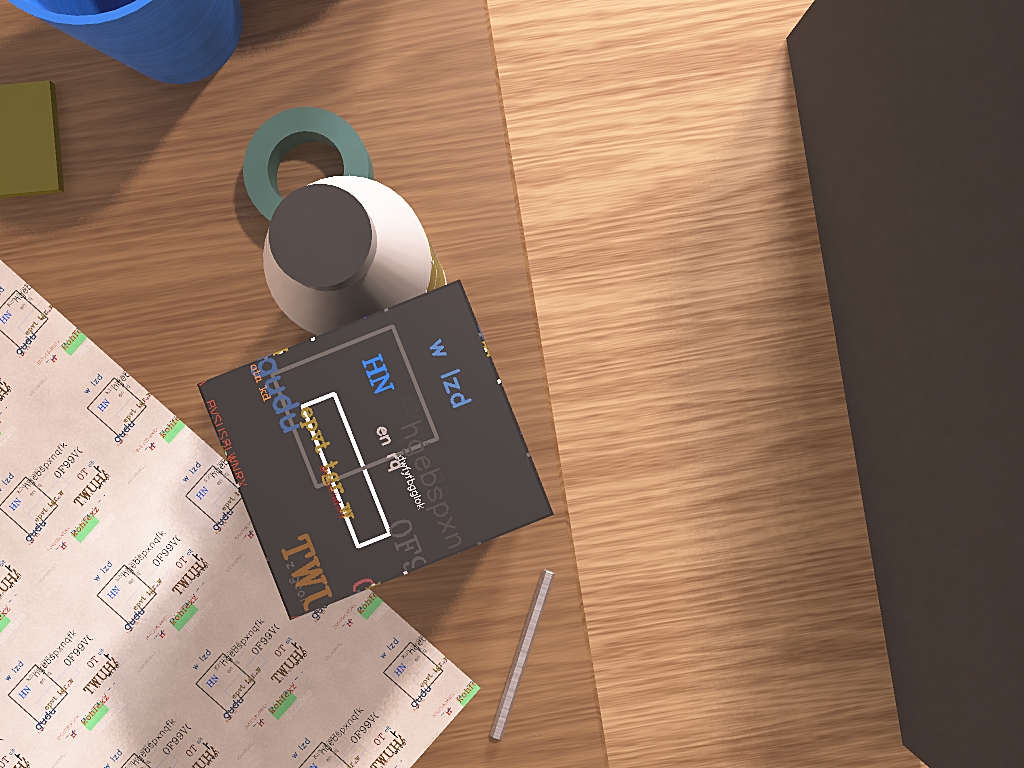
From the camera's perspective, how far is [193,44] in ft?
1.489

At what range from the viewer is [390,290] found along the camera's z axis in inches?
14.56

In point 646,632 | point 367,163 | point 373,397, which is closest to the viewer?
point 373,397

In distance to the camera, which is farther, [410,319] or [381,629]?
[381,629]

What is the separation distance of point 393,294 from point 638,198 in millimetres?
954

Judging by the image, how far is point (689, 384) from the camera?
1.288 metres

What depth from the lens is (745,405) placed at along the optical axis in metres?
1.287

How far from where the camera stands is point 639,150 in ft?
4.242

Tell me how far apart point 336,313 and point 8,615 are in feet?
0.789

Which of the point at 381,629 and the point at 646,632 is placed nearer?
the point at 381,629

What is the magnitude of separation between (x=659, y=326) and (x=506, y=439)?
100.3cm

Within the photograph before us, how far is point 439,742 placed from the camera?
49.7 cm

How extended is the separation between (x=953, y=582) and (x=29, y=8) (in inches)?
35.95

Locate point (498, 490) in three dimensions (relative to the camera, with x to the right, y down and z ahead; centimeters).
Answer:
(-0.4, 2.8, 30.3)

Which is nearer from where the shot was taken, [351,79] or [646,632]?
[351,79]

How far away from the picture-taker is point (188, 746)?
19.57 inches

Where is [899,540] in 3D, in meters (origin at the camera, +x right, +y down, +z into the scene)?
(0.394, 0.159, 1.177)

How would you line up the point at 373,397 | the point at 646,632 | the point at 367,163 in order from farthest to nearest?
the point at 646,632 > the point at 367,163 > the point at 373,397

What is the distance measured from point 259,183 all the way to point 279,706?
0.732ft

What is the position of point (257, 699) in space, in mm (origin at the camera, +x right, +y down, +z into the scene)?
(-109, 136, 497)

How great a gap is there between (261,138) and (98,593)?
207mm

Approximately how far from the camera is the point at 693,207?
4.238 ft

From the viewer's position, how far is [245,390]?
30.4cm
